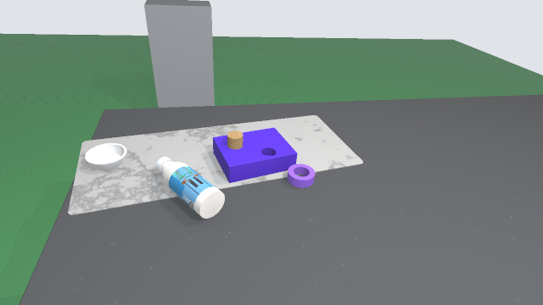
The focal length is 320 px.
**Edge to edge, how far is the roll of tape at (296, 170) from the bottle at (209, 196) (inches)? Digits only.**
5.6

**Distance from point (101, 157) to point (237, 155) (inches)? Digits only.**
11.0

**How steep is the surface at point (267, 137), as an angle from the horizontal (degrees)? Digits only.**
0

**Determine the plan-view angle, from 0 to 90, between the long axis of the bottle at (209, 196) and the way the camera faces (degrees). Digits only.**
49

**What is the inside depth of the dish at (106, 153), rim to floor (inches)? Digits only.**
0.7

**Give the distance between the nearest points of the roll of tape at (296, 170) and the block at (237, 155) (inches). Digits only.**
0.3

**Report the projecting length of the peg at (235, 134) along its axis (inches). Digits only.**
1.0

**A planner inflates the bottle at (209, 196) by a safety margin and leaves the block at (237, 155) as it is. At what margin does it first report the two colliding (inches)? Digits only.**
2.0

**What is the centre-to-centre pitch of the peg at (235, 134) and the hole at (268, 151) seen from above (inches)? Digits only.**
2.8

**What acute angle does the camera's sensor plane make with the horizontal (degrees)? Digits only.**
56

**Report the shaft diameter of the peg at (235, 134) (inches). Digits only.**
1.2

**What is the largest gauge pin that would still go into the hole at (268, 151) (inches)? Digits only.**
1.2

